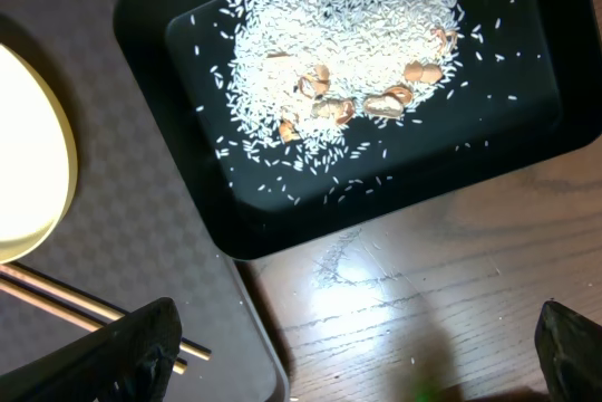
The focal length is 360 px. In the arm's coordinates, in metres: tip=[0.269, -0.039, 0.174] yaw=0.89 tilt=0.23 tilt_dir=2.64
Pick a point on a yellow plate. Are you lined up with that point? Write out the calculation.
Yellow plate: pixel (38, 150)
Where the gripper would land: (364, 198)
Offset right in the image ≈ -0.254 m
Offset up in the image ≈ 0.035 m
Image right, in the arm's axes = (cos(yaw), sin(yaw)) = (cos(0.89), sin(0.89)) = (0.629, 0.777)
Image up, in the arm's axes = (-sin(yaw), cos(yaw)) = (-0.777, 0.629)
Move = offset right * image right + offset up * image up = -0.254 * (0.629, 0.777) + 0.035 * (-0.777, 0.629) = (-0.187, -0.175) m
Goal = tip + move = (0.269, -0.039) + (-0.187, -0.175) = (0.082, -0.214) m
Length of the move = sqrt((-0.187)^2 + (-0.175)^2) = 0.256 m
Lined up (within 0.02 m)? 0.256 >= 0.02, so no
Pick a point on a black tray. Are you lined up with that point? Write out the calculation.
Black tray: pixel (506, 133)
Where the gripper would land: (364, 198)
Offset right in the image ≈ 0.100 m
Offset up in the image ≈ 0.048 m
Image right, in the arm's axes = (cos(yaw), sin(yaw)) = (cos(0.89), sin(0.89)) = (0.629, 0.777)
Image up, in the arm's axes = (-sin(yaw), cos(yaw)) = (-0.777, 0.629)
Move = offset right * image right + offset up * image up = 0.100 * (0.629, 0.777) + 0.048 * (-0.777, 0.629) = (0.026, 0.108) m
Goal = tip + move = (0.269, -0.039) + (0.026, 0.108) = (0.295, 0.069) m
Length of the move = sqrt(0.026^2 + 0.108^2) = 0.111 m
Lined up (within 0.02 m)? 0.111 >= 0.02, so no
